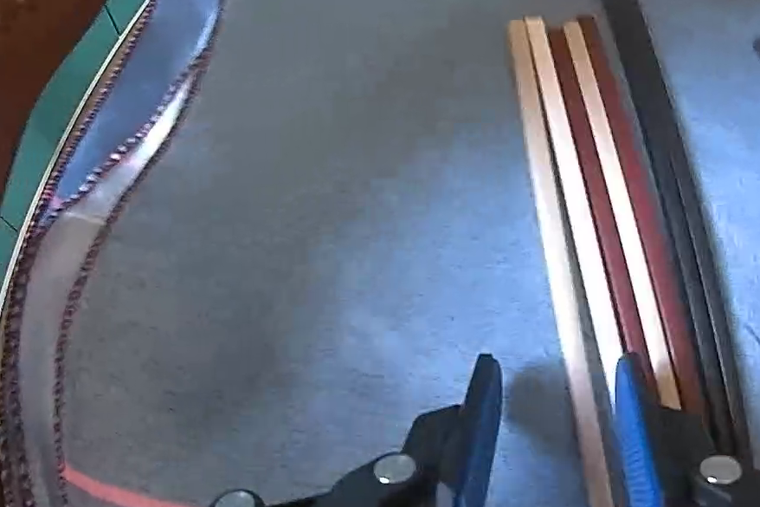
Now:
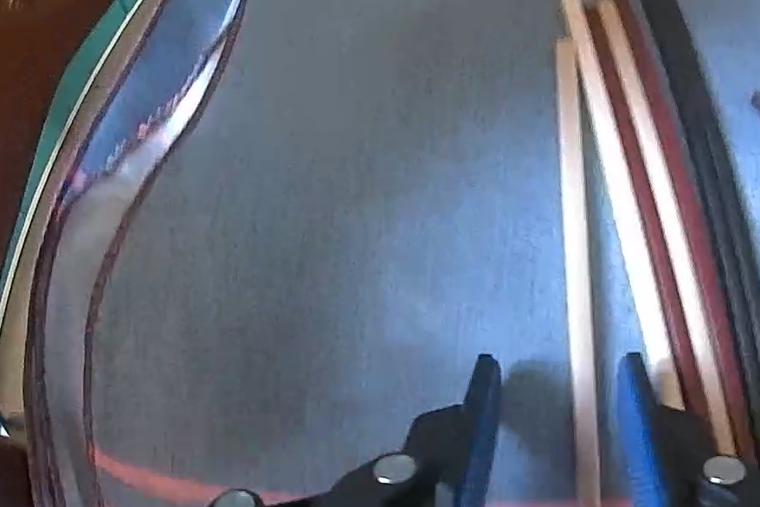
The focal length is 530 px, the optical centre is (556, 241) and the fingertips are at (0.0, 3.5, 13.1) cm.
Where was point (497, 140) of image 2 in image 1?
[469, 165]
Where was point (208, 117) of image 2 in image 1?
[178, 145]
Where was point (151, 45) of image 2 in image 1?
[126, 75]
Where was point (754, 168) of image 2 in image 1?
[720, 190]
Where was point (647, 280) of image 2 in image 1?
[607, 305]
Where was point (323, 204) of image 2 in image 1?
[297, 225]
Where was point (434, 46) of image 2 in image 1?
[409, 71]
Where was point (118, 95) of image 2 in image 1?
[92, 125]
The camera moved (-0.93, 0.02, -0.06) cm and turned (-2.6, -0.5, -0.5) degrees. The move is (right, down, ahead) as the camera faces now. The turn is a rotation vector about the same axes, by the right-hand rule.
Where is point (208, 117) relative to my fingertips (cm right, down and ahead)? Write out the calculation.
In image 1: (178, 145)
Lens distortion: too large to triangulate
Estimated depth ≈ 13.1 cm
Right of the camera ≈ -10.4 cm
Down from the camera ≈ -3.7 cm
From the fingertips = (right, down, depth) − fingertips = (-10.4, -3.7, 13.1) − (0.0, 3.5, 13.1) = (-10.4, -7.2, 0.0) cm
Would the fingertips close on that exact spot? no
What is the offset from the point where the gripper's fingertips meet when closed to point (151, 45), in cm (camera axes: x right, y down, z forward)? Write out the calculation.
In image 1: (126, 75)
Lens distortion: too large to triangulate
Estimated depth ≈ 13.3 cm
Right of the camera ≈ -13.9 cm
Down from the camera ≈ -6.7 cm
From the fingertips = (right, down, depth) − fingertips = (-13.9, -6.7, 13.3) − (0.0, 3.5, 13.1) = (-13.9, -10.2, 0.2) cm
Would the fingertips close on that exact spot? no
